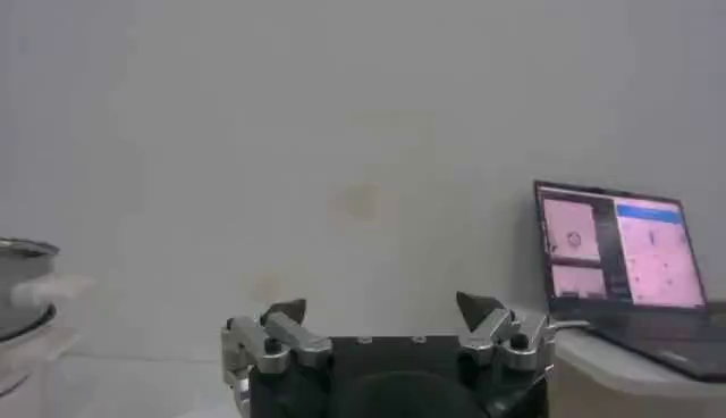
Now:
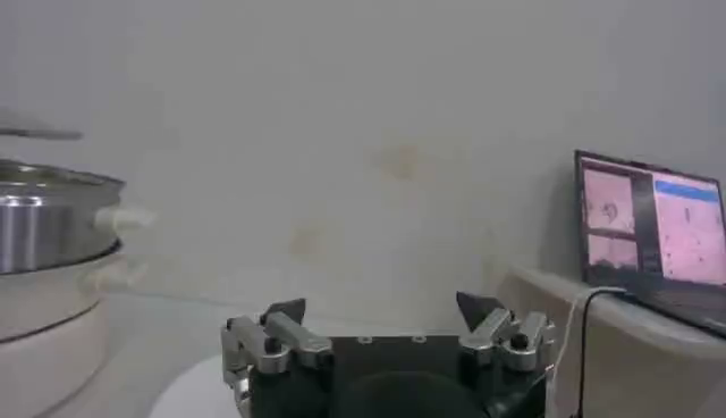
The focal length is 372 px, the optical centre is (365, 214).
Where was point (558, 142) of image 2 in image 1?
[517, 173]
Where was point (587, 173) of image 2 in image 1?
[547, 203]
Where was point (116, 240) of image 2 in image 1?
[47, 310]
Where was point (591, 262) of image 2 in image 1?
[557, 293]
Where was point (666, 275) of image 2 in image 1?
[635, 300]
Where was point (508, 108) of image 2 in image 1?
[464, 143]
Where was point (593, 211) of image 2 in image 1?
[556, 241]
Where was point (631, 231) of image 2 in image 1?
[596, 258]
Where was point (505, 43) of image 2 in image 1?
[455, 82]
